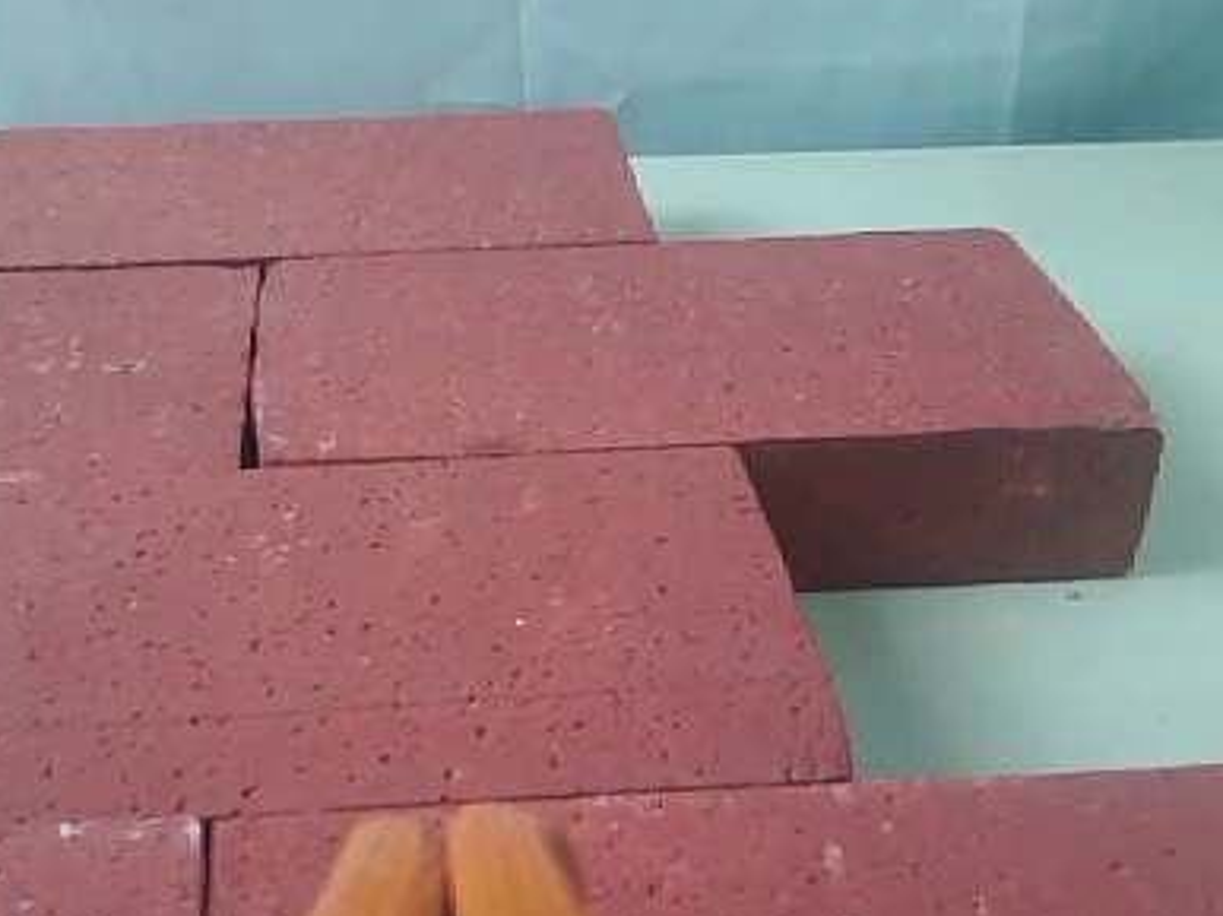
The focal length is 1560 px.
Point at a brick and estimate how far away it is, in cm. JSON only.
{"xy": [933, 423], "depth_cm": 39.9}
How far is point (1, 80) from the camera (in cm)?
66.7
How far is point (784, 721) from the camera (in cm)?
30.9
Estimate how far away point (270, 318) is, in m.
0.453
